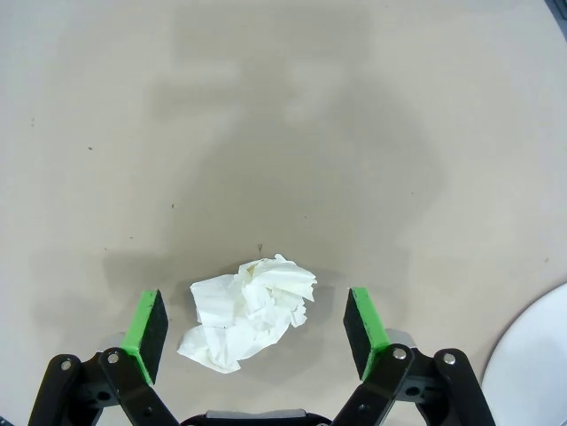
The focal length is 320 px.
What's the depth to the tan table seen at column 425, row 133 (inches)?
roughly 5.0 in
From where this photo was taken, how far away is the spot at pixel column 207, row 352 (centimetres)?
roughly 13.1 cm
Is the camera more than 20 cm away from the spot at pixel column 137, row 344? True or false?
false
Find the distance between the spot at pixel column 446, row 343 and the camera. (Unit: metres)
roughly 0.186 m
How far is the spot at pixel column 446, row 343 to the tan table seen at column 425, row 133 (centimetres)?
roughly 14.2 cm
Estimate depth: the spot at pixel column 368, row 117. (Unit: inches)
roughly 4.9 in
